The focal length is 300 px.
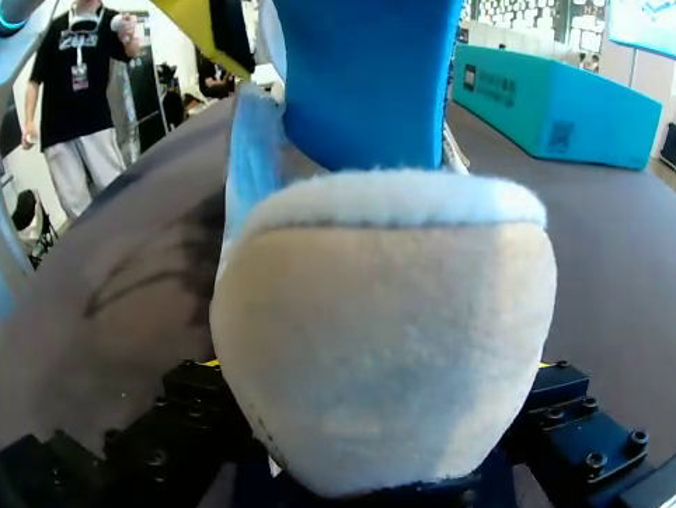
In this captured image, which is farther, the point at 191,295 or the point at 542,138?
the point at 542,138

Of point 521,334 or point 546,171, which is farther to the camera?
point 546,171

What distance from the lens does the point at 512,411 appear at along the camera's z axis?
0.167 feet

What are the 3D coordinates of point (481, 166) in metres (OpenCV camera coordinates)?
(0.162, -0.100, 0.297)

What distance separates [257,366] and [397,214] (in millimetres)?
39

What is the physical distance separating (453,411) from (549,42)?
7.31 m

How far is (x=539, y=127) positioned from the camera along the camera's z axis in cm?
29.3

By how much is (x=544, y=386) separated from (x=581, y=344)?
0.10 m

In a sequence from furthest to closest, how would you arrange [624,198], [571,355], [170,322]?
1. [624,198]
2. [170,322]
3. [571,355]

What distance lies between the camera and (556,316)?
0.14 meters

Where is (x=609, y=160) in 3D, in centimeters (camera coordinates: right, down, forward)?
(42.4, -14.6, 30.1)

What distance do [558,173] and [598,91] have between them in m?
0.15

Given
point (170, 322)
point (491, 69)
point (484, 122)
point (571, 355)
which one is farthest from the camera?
point (484, 122)

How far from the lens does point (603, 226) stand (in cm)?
19.7

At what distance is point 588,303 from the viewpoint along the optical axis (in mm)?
141

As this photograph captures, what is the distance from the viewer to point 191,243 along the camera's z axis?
0.742 feet

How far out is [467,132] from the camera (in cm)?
38.9

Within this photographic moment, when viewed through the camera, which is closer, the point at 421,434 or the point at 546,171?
the point at 421,434

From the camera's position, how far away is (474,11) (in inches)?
171.87

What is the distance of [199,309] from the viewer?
0.17 metres

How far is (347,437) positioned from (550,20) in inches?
293.91

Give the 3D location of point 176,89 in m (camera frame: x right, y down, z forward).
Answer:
(-2.075, -1.958, 2.826)

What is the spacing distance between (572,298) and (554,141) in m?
0.27
